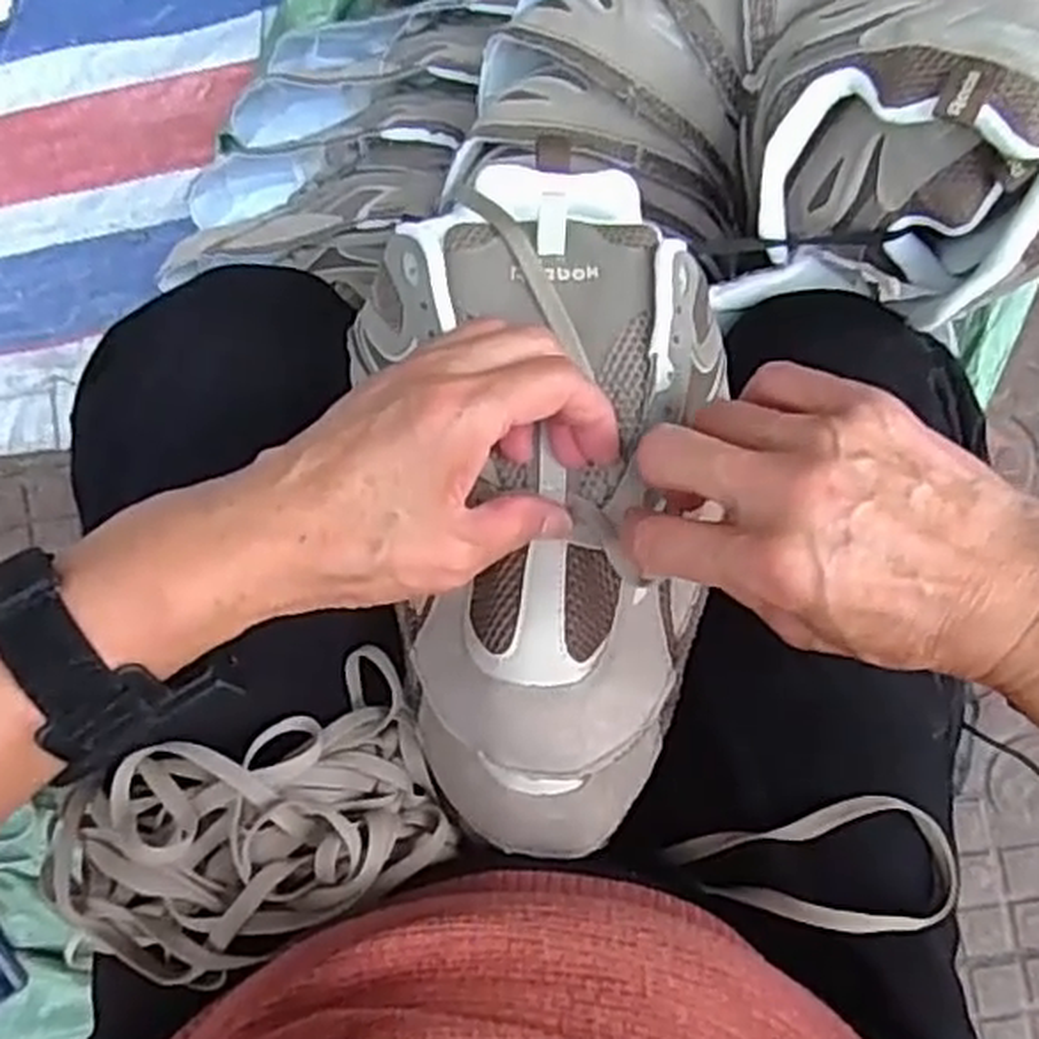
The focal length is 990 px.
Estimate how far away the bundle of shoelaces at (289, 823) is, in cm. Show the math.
Endpoints: (59, 911), (413, 712)
Real size ~ 16.4 cm
Apparent size = sqrt((413 - 59)**2 + (911 - 712)**2) = 406 px
Distance from the camera = focal length * real size / apparent size = 990 * 16.4 / 406 = 40.0 cm
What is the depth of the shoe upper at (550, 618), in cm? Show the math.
Endpoints: (484, 164), (607, 842)
Real size ~ 27.3 cm
Apparent size = sqrt((607 - 484)**2 + (842 - 164)**2) = 689 px
Distance from the camera = focal length * real size / apparent size = 990 * 27.3 / 689 = 39.2 cm
